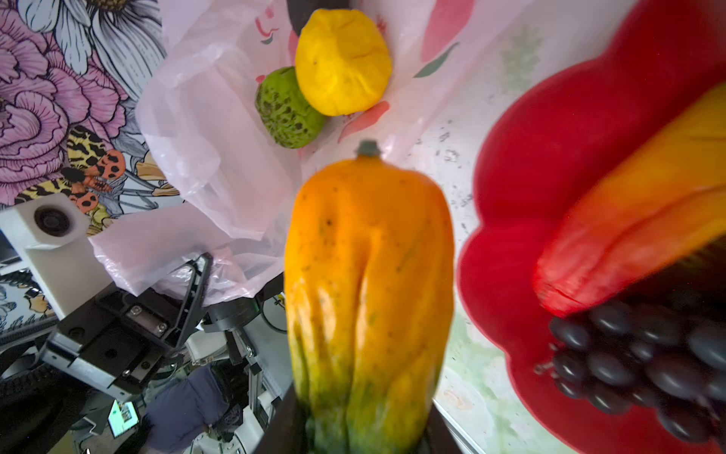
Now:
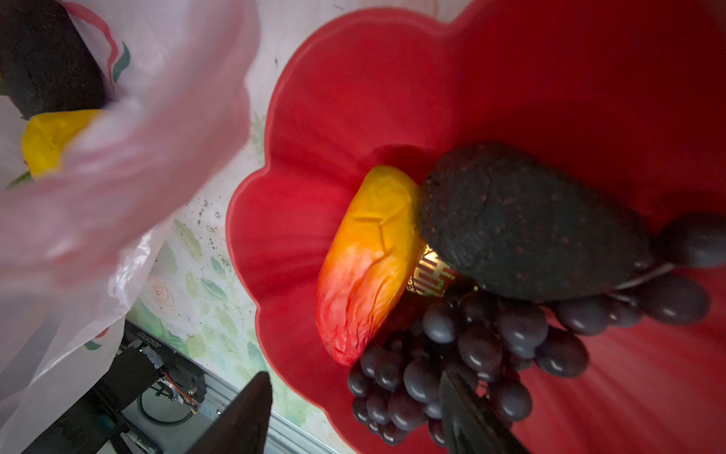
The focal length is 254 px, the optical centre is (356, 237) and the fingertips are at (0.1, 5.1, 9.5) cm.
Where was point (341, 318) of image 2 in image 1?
[587, 258]
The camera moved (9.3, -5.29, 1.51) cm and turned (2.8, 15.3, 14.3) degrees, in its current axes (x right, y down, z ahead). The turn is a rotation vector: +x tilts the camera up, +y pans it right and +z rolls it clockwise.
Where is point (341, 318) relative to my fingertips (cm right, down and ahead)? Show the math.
Match in image 1: (587, 258)
Lens distortion: small
With the camera's turn undone = (587, 258) rotated by (-2.8, -15.3, -14.3) degrees = (486, 225)
Shift in x = 486 − 341 = 145 px
Pixels from centre = 486 − 356 = 130 px
Depth = (focal length × move right − pixels from centre × move ahead) / shift = (254 × 9.3 − 130 × 1.51) / 145 = (2362.2 − 196.3) / 145 = 2165.9 / 145 = 14.9 cm
Right of the camera ≈ -0.9 cm
Down from the camera ≈ 4.4 cm
Offset = (right, down, depth) − fingertips = (-0.9, 4.4, 14.9) − (0.1, 5.1, 9.5) = (-1.0, -0.7, 5.4) cm
Would closing now pinch that exact spot? no
